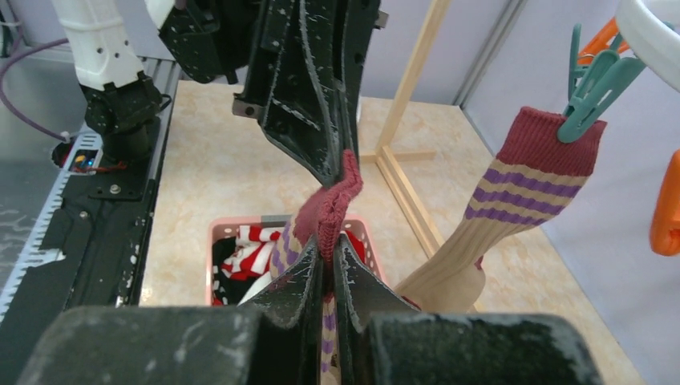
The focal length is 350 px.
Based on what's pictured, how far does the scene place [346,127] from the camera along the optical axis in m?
0.185

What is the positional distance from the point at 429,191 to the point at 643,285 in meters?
0.370

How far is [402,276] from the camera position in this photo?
0.541 metres

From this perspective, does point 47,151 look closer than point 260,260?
No

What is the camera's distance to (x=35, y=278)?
406mm

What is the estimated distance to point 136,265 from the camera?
17.94 inches

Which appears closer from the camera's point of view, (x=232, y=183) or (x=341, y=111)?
(x=341, y=111)

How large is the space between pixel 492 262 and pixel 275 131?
1.697 feet

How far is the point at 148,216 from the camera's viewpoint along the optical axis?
1.676 ft

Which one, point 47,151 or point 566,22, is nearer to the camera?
point 47,151

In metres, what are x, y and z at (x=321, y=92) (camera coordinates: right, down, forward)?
(-0.010, -0.054, 0.185)

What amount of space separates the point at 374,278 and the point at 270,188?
20.42 inches

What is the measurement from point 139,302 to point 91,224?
0.447ft

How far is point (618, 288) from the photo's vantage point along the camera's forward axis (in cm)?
57.8

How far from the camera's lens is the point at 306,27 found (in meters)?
0.186

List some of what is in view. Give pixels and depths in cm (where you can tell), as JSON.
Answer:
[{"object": "teal peg", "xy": [589, 84], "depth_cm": 22.7}, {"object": "matching sock", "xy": [513, 188]}]

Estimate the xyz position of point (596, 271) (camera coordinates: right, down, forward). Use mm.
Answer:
(459, 137, 614)

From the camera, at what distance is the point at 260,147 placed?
2.156 ft
